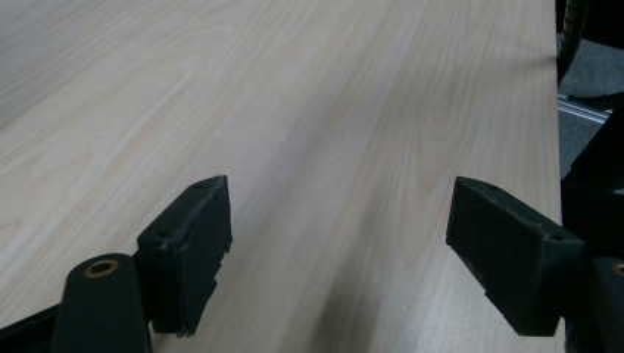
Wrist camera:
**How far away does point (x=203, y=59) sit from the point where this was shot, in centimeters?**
Roughly 21 centimeters

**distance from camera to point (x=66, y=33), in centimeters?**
Roughly 22 centimeters

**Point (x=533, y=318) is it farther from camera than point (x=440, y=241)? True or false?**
False

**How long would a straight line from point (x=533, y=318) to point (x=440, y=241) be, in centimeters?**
Roughly 8 centimeters

